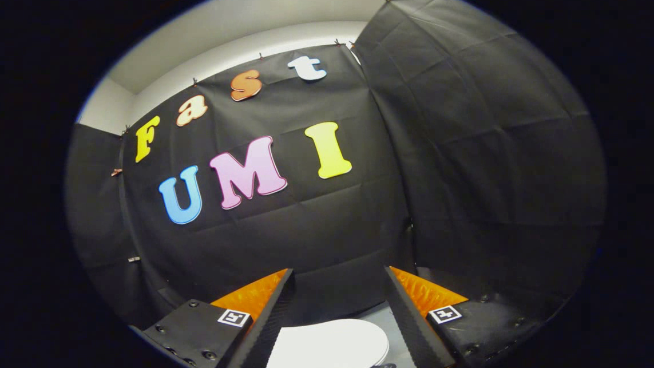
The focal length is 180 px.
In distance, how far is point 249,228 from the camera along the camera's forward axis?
32.55 inches

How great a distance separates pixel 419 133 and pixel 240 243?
1.03 m

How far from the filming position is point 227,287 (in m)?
0.79

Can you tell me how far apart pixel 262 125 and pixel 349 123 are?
17.57 inches

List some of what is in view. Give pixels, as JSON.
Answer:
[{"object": "white toilet lid", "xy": [328, 349]}]

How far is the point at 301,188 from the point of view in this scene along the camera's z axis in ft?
2.82

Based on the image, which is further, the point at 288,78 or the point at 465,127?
the point at 288,78

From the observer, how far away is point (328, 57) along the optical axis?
0.94m

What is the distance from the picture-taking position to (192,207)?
2.625 feet

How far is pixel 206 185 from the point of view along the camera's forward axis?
0.82 m

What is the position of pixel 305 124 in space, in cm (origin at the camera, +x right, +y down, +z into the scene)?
(-11.2, -34.4, 88.1)

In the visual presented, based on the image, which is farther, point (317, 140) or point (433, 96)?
point (317, 140)

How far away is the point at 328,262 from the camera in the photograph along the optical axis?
85.8 centimetres

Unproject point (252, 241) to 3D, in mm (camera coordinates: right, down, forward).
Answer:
(-379, 321, 825)

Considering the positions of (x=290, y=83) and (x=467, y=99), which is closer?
(x=467, y=99)

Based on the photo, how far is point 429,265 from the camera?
2.596 feet

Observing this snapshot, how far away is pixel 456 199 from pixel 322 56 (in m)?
1.23

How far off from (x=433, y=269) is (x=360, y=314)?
1.967 ft
